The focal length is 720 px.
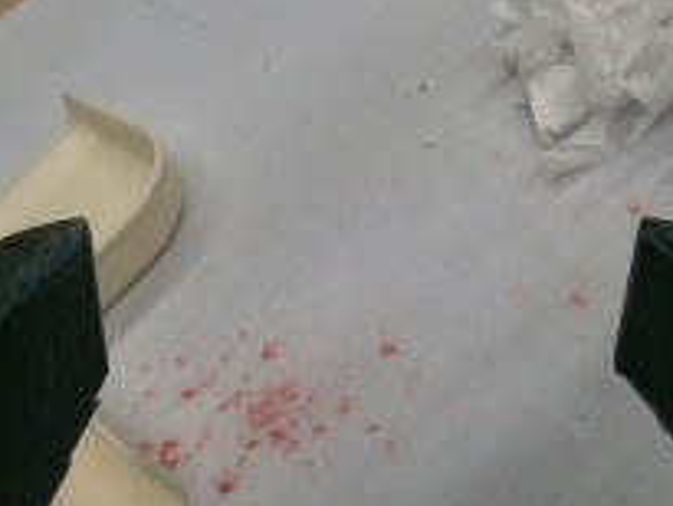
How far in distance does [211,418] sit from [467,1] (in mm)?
167

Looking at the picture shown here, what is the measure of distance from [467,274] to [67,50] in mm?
244

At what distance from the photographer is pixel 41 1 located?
1.262 ft

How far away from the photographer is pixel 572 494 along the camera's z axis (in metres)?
0.139

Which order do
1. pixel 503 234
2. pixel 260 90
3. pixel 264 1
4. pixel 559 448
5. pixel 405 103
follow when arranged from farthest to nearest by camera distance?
pixel 264 1, pixel 260 90, pixel 405 103, pixel 503 234, pixel 559 448

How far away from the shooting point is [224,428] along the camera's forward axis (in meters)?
0.176

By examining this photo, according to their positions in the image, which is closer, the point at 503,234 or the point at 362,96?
the point at 503,234

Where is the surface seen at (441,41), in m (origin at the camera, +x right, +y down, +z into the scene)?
(0.035, -0.070, 0.244)

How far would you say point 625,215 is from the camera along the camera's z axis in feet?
0.577

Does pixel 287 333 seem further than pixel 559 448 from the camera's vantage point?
Yes

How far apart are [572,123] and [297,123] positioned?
0.090 m

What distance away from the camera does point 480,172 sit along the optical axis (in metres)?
0.201

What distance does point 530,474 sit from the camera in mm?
144

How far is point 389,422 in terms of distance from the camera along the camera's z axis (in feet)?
0.532

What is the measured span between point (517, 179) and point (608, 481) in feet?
0.284

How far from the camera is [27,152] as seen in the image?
293 mm

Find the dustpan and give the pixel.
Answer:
(126, 192)

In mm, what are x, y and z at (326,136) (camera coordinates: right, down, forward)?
(-3, -37, 234)
